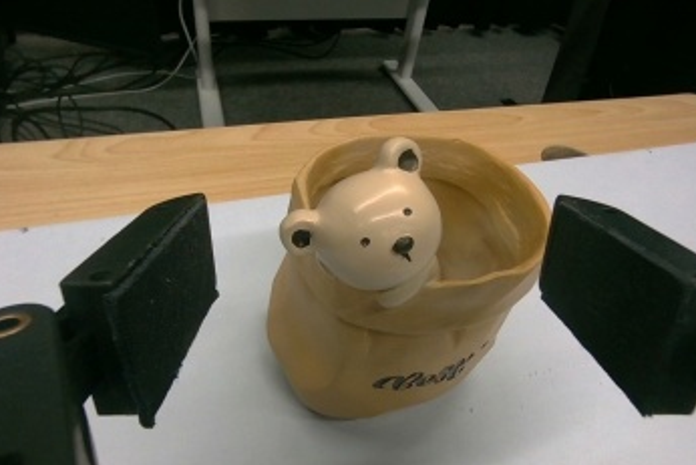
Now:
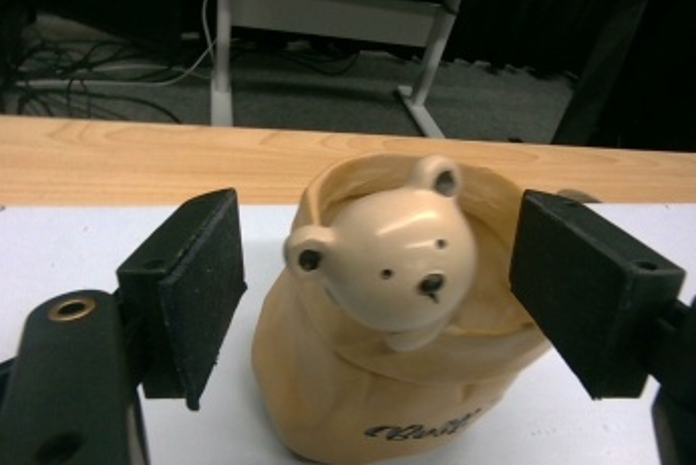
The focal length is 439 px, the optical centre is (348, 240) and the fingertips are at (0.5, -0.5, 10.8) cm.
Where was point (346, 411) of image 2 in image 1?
[354, 368]
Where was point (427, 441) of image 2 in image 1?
[430, 388]
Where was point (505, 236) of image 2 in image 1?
[482, 198]
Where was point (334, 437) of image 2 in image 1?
[348, 393]
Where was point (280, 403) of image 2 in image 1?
[297, 369]
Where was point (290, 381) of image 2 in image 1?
[303, 348]
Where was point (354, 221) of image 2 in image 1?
[334, 202]
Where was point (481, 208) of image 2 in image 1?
[457, 175]
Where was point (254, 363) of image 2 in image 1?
[270, 339]
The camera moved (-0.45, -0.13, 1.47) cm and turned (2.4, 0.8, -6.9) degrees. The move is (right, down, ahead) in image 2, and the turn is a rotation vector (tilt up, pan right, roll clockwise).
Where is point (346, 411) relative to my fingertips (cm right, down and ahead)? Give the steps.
Match in image 1: (354, 368)
Lens distortion: small
Without the rotation = (354, 368) rotated by (-2.4, -0.8, 6.9) degrees = (331, 388)
Disparity in y = 388 - 411 = -23 px
Pixels from centre = 388 - 240 = 148 px
Depth = (focal length * move down - pixels from centre * move ahead) / disparity = (439 * (-0.13) - 148 * 1.47) / (-23) = (-57.07 - 217.56) / (-23) = -274.63 / (-23) = 11.9 cm
Right of the camera = (x - centre x) * depth / focal length = (346 - 348) * 11.9 / 439 = -0.1 cm
Down from the camera = (y - centre y) * depth / focal length = (411 - 240) * 11.9 / 439 = 4.6 cm
Offset = (right, down, depth) - fingertips = (-0.1, 4.6, 11.9) - (0.5, -0.5, 10.8) = (-0.6, 5.1, 1.1) cm
Is that point where the fingertips would close? no
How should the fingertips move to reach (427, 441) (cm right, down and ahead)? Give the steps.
Match in image 1: (430, 388)
Lens distortion: small
Without the rotation = (430, 388) rotated by (-2.4, -0.8, 6.9) degrees = (405, 417)
Disparity in y = 417 - 441 = -24 px
Pixels from centre = 417 - 240 = 177 px
Depth = (focal length * move down - pixels from centre * move ahead) / disparity = (439 * (-0.13) - 177 * 1.47) / (-24) = (-57.07 - 260.19) / (-24) = -317.26 / (-24) = 13.2 cm
Right of the camera = (x - centre x) * depth / focal length = (427 - 348) * 13.2 / 439 = 2.4 cm
Down from the camera = (y - centre y) * depth / focal length = (441 - 240) * 13.2 / 439 = 6.0 cm
Offset = (right, down, depth) - fingertips = (2.4, 6.0, 13.2) - (0.5, -0.5, 10.8) = (1.9, 6.5, 2.4) cm
Is that point where the fingertips would close? no
